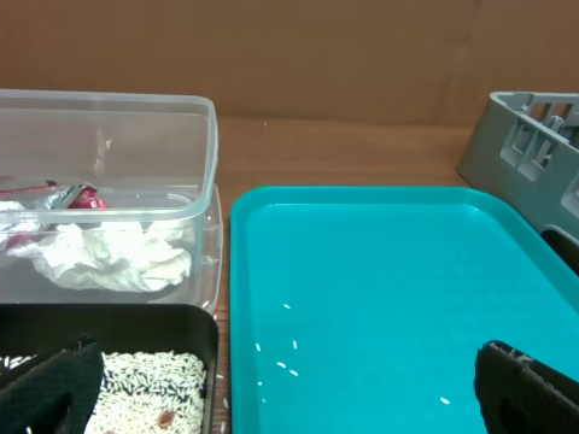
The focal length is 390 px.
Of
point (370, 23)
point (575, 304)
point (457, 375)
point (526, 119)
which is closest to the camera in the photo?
point (457, 375)

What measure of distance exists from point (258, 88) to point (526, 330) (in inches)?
17.96

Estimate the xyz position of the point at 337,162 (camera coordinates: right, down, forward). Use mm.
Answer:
(62, -71, 508)

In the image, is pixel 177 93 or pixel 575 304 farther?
pixel 177 93

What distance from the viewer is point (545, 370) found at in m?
0.075

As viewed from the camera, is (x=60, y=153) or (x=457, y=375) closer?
(x=457, y=375)

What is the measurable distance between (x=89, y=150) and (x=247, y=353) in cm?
25.4

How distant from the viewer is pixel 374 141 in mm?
568

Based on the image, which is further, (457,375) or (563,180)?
(563,180)

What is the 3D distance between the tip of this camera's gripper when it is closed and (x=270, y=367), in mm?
180

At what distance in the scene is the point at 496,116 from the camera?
1.471 feet

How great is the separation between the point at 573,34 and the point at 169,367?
0.691 metres

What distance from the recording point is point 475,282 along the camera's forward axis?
343 mm

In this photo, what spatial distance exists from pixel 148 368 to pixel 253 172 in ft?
0.880

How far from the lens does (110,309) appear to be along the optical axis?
23.8cm

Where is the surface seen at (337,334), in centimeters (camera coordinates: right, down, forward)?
(3.5, 8.7, 28.8)

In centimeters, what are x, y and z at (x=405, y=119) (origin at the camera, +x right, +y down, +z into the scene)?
(18.7, -15.6, 62.8)

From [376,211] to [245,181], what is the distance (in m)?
0.151

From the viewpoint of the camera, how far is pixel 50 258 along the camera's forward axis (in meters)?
0.264

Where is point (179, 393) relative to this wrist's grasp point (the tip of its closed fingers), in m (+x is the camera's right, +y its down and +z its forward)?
(-0.067, 0.074, 0.143)

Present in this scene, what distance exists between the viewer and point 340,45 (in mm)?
553

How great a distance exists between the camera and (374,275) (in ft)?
1.118

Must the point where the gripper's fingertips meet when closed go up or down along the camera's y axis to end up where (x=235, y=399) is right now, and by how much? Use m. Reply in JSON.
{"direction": "down", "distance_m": 0.074}

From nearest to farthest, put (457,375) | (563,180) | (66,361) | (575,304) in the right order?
(66,361) → (457,375) → (575,304) → (563,180)

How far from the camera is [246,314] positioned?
0.292 metres

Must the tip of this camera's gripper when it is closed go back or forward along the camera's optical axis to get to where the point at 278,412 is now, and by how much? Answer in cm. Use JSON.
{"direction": "forward", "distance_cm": 14.2}

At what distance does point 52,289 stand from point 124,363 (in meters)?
0.077
